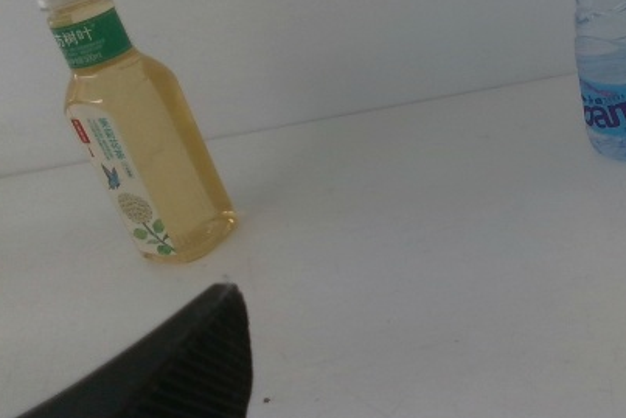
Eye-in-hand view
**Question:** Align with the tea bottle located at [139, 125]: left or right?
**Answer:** left

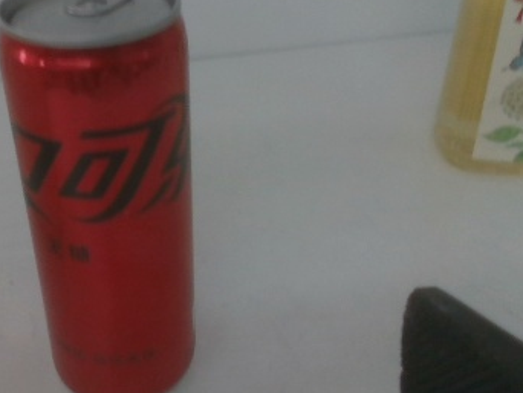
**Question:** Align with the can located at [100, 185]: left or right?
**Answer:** left

